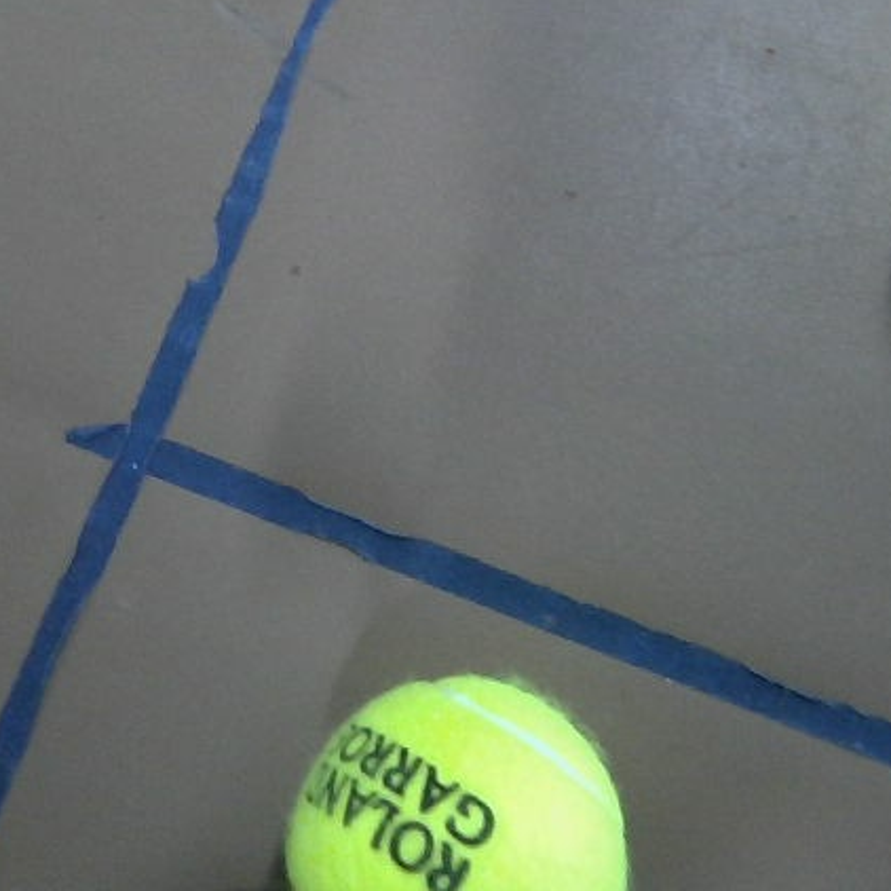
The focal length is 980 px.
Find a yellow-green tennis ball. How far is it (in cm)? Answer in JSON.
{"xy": [457, 784], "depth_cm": 17.8}
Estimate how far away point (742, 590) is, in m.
0.239
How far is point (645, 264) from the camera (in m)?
0.252
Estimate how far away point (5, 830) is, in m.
0.239
